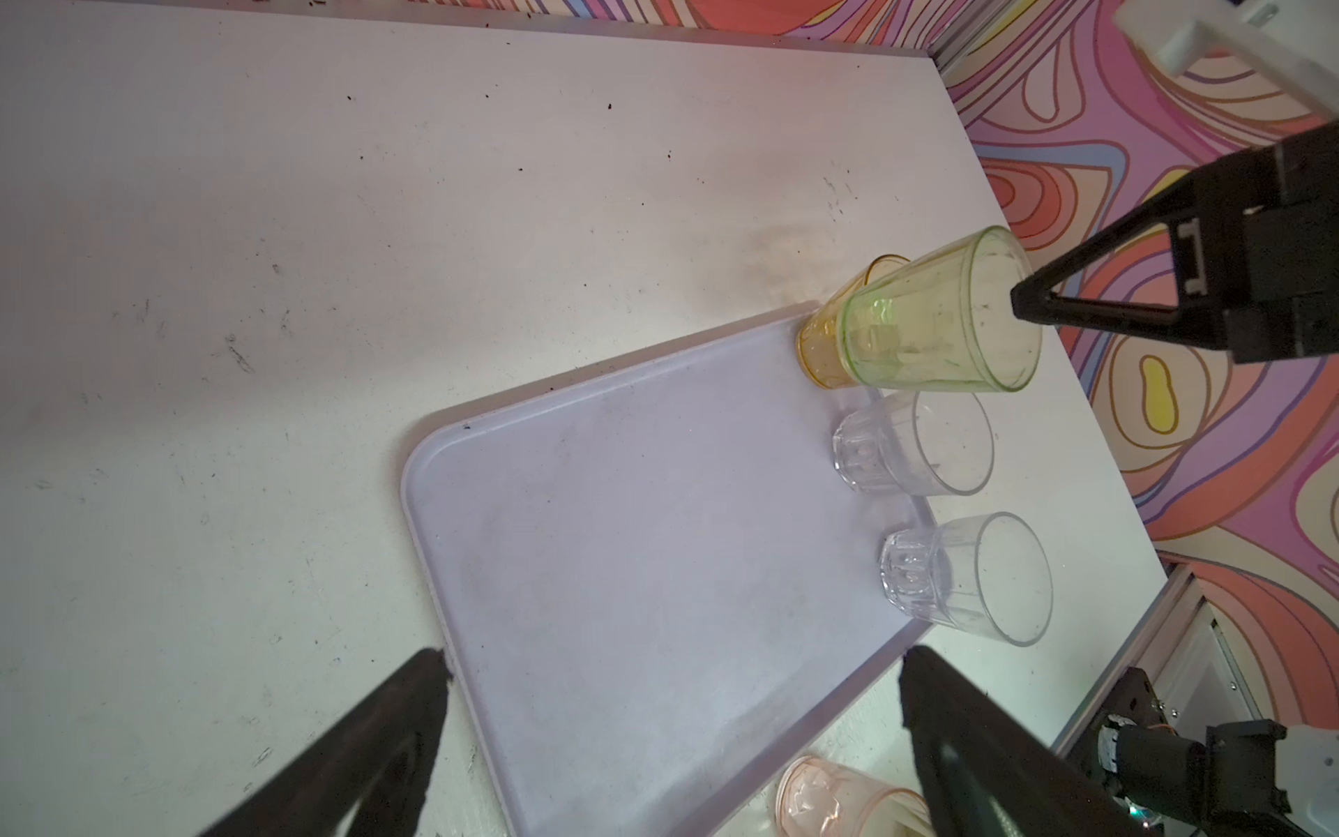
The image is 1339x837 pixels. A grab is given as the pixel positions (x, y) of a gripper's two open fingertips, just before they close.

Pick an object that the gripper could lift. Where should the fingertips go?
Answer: [[960, 513], [976, 644]]

